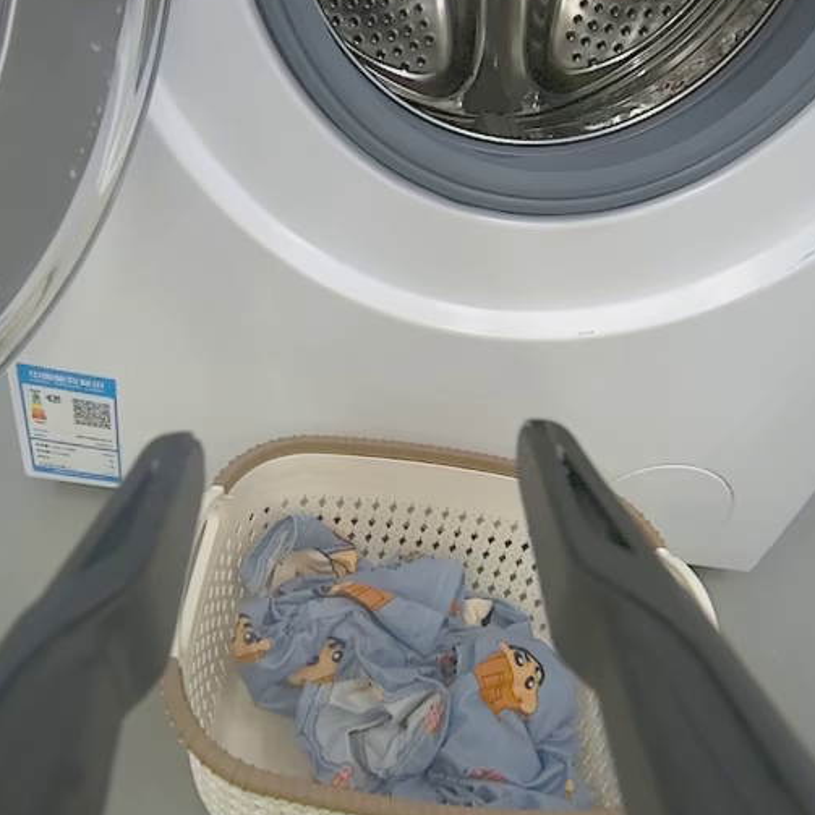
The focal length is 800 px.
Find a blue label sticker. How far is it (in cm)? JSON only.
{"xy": [72, 422], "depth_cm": 53.7}
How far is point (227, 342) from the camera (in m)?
0.490
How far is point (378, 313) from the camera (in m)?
0.473
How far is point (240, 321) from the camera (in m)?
0.480
